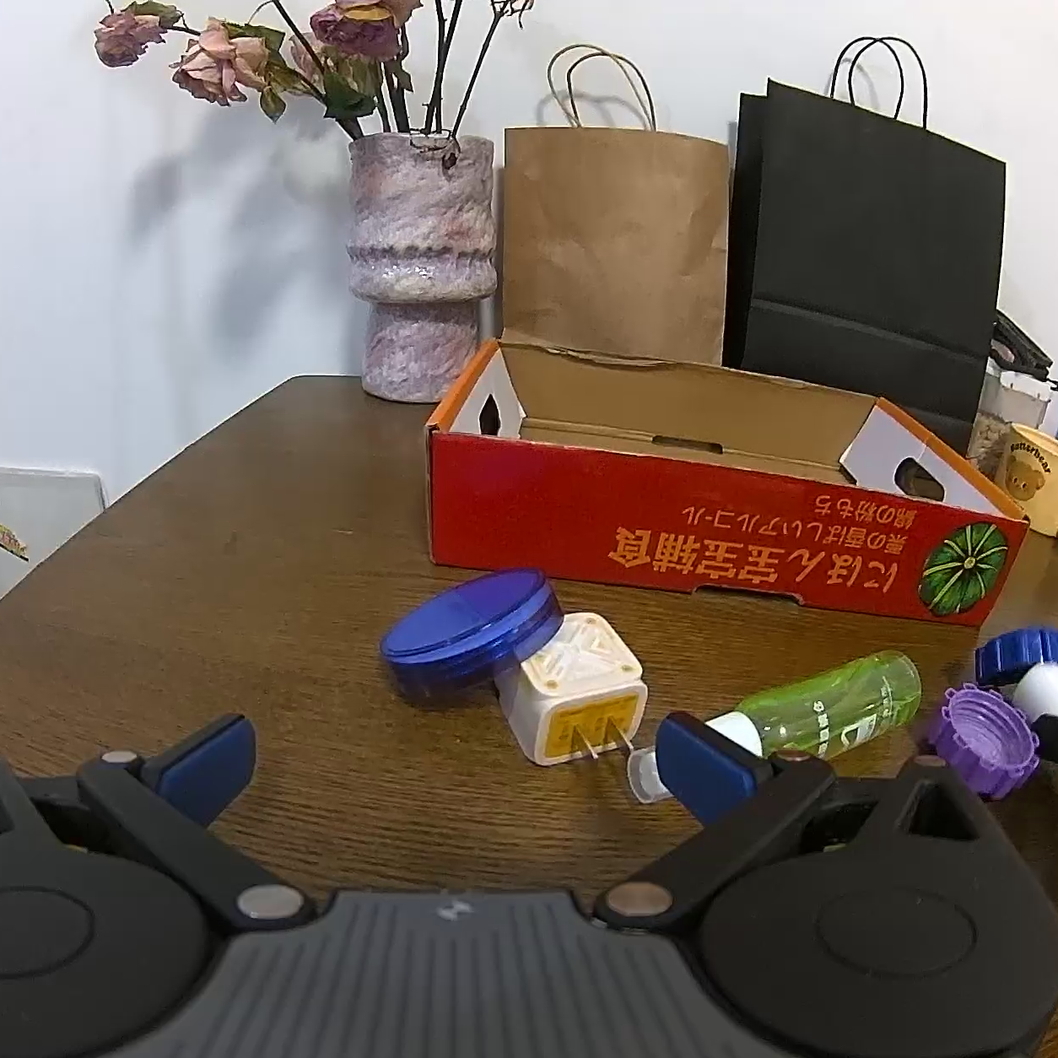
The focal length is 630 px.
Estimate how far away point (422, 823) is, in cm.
18.4
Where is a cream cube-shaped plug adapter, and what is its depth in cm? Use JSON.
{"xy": [575, 693], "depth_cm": 19.1}
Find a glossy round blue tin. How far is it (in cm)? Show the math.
Pixel: (470, 634)
Edges: (389, 673), (553, 591)
Size in pixels = √((553 − 389)² + (673 − 591)²) = 183 px
Physical size ≈ 6.3 cm
Distance = focal length × physical size / size in pixels = 630 × 6.3 / 183 = 21.7 cm
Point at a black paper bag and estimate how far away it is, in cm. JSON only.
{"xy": [866, 254], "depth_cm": 39.9}
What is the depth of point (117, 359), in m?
0.70
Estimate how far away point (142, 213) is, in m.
0.60
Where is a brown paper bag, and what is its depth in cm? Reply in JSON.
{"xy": [613, 245], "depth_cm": 48.7}
